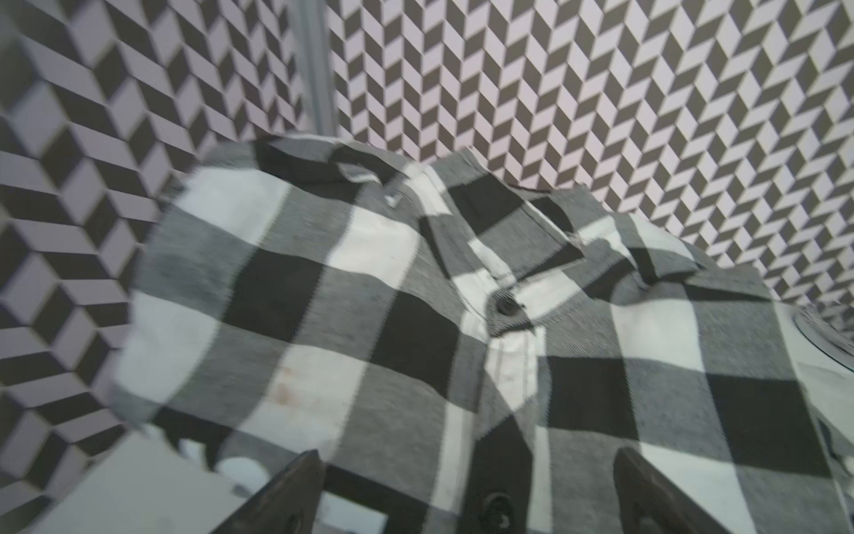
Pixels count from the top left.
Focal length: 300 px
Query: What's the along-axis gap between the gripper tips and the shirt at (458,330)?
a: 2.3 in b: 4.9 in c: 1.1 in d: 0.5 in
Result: a
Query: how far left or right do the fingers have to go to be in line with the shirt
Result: Right by 0.4 in
